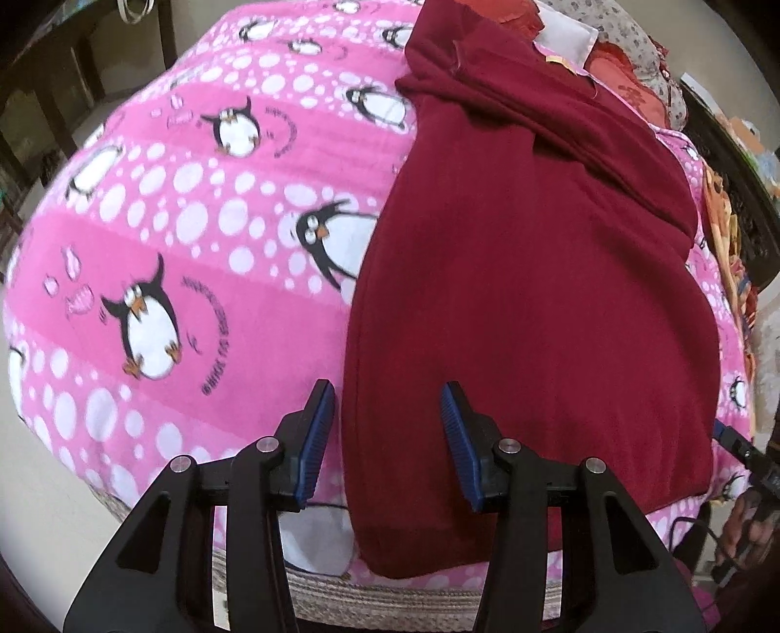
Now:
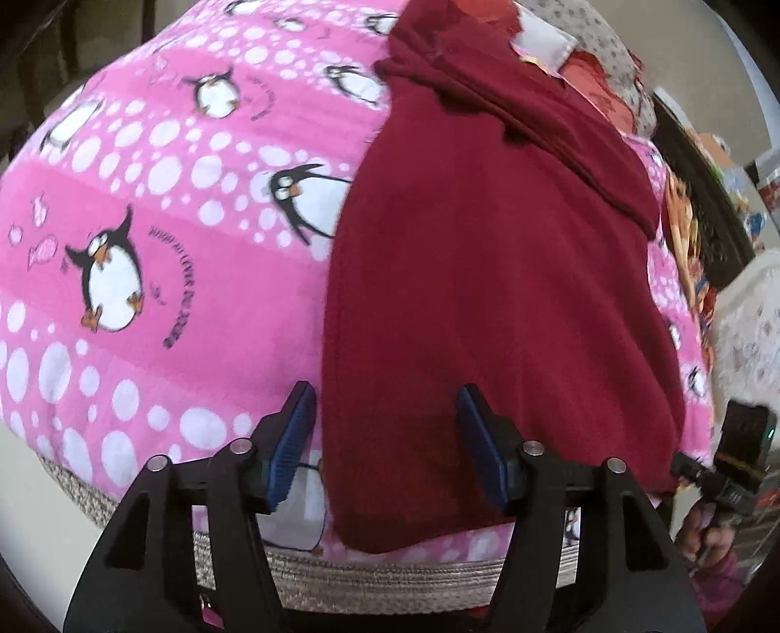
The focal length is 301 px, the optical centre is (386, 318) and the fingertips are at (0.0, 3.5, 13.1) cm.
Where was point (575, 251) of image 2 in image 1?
[609, 262]
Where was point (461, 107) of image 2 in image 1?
[491, 122]
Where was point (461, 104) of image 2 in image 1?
[490, 119]
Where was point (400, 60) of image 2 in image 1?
[422, 76]
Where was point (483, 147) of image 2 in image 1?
[513, 163]
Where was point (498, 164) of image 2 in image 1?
[529, 180]
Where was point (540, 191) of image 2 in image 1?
[574, 205]
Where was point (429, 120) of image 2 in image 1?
[457, 139]
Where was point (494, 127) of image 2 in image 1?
[524, 140]
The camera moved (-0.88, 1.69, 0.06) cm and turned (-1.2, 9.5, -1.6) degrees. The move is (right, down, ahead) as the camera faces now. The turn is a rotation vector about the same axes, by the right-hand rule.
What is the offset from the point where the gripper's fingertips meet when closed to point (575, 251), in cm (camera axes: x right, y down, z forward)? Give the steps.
In image 1: (609, 262)
Lens distortion: too large to triangulate
Depth by eye ~ 20.2 cm
Right of the camera ~ 15.1 cm
Down from the camera ~ -5.4 cm
Offset = (right, down, depth) - fingertips = (15.1, -5.4, 20.2) - (0.0, 3.5, 13.1) = (15.1, -8.9, 7.1) cm
Between the fingers? no
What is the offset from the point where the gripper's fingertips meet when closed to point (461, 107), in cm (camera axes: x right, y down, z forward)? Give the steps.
In image 1: (491, 122)
Lens distortion: too large to triangulate
Depth by eye ~ 20.1 cm
Right of the camera ~ 6.4 cm
Down from the camera ~ -17.8 cm
Offset = (right, down, depth) - fingertips = (6.4, -17.8, 20.1) - (0.0, 3.5, 13.1) = (6.4, -21.3, 7.0) cm
Between the fingers? no
